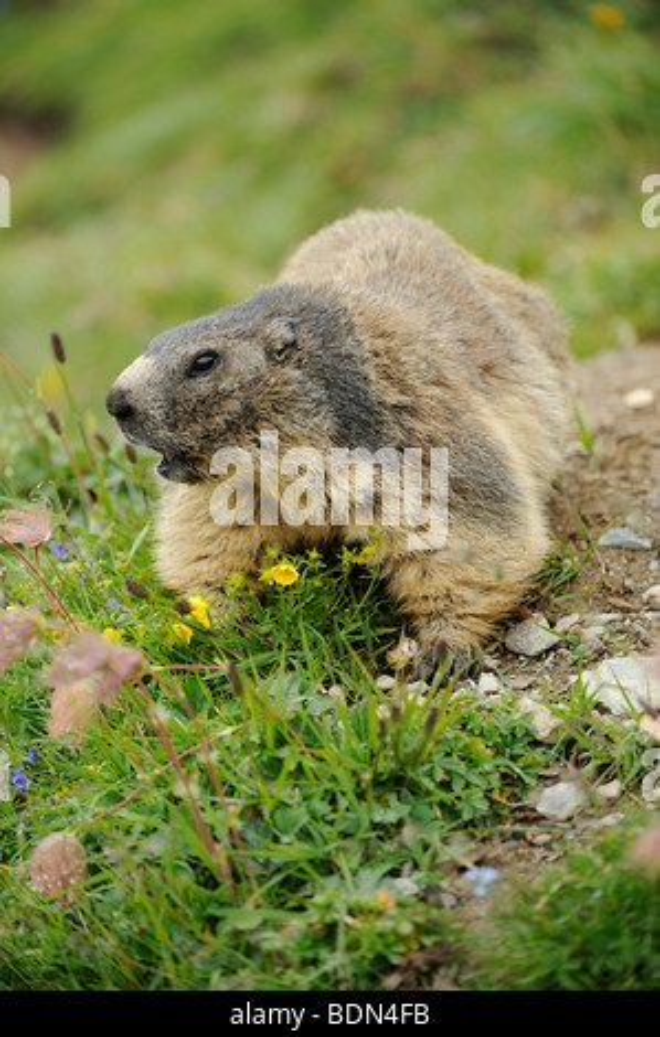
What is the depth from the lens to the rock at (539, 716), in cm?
346.8
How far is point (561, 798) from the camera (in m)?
3.23
